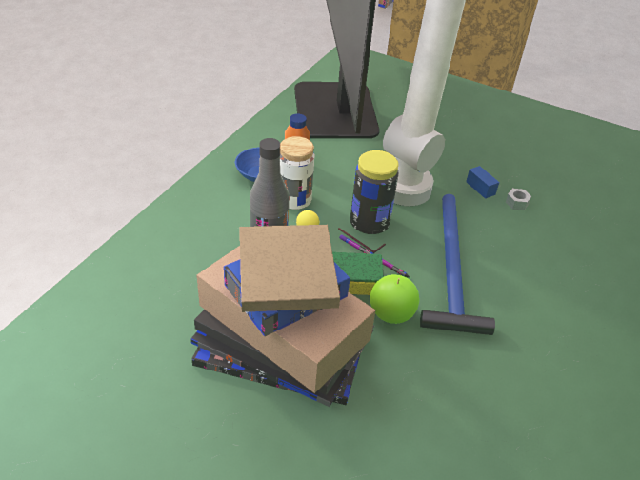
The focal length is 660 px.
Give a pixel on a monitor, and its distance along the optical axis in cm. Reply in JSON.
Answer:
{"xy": [353, 59], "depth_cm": 115.8}

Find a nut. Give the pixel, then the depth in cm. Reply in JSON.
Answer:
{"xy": [518, 199], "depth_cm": 122.5}

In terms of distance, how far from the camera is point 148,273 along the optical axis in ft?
3.474

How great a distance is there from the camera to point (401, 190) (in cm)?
120.1

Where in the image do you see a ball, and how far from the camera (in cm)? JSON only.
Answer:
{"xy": [308, 218], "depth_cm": 112.4}

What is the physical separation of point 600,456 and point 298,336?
431mm

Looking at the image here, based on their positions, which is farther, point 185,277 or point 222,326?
point 185,277

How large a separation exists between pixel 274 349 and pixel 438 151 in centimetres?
51.1

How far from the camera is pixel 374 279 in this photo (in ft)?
3.375

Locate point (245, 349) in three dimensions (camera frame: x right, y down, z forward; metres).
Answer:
(-0.103, 0.150, 0.911)

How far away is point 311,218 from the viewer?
1.126 meters

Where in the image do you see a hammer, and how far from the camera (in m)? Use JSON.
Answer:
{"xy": [454, 285], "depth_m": 1.045}

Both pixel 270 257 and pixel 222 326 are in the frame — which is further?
pixel 222 326

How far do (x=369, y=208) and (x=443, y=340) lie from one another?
0.850ft

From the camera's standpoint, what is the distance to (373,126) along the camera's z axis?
1.397 m

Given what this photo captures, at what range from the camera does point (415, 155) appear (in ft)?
3.745

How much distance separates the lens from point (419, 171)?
1.168 metres

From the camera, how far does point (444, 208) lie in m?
1.195

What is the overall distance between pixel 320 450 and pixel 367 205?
0.428 m

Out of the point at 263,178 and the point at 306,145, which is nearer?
the point at 263,178

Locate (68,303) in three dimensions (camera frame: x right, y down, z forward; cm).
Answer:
(-38.0, 9.6, 100.5)
